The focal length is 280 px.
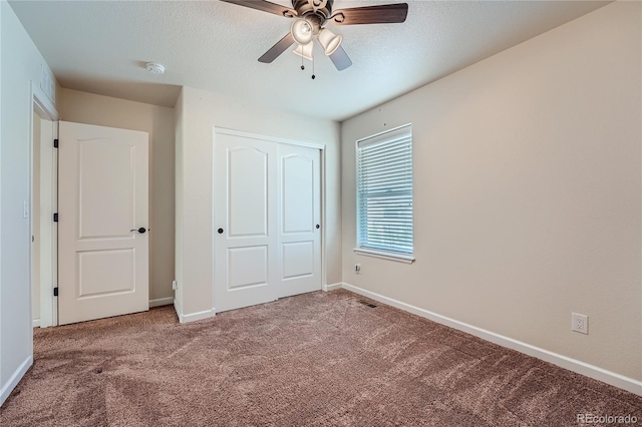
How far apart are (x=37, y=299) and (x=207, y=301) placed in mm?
1615

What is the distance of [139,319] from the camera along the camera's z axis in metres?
2.95

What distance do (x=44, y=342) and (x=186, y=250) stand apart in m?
1.33

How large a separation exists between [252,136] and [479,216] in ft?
8.54

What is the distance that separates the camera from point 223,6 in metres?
1.80

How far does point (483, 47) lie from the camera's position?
2252 mm

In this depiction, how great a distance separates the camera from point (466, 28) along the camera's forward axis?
2012 millimetres

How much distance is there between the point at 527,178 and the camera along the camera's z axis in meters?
2.19

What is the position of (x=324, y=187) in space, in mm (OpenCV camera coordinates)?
(51, -368, 3990)

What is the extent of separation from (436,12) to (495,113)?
102cm

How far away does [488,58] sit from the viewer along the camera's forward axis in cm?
240

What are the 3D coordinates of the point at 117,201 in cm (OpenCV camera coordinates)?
(-224, -13, 305)

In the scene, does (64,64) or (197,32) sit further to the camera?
(64,64)

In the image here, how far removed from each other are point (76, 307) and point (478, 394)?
3.69 meters

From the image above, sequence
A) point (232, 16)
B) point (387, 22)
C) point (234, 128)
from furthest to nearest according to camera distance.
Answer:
1. point (234, 128)
2. point (232, 16)
3. point (387, 22)

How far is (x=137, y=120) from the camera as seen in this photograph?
3312mm

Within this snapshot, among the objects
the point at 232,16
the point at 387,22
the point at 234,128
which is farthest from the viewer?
the point at 234,128

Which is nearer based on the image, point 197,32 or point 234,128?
point 197,32

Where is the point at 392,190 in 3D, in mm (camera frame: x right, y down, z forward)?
(874, -275, 3375)

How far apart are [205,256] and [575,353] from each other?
3269mm

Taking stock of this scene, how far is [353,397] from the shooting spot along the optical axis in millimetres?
1703

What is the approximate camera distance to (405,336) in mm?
2537

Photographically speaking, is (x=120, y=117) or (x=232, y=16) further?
(x=120, y=117)
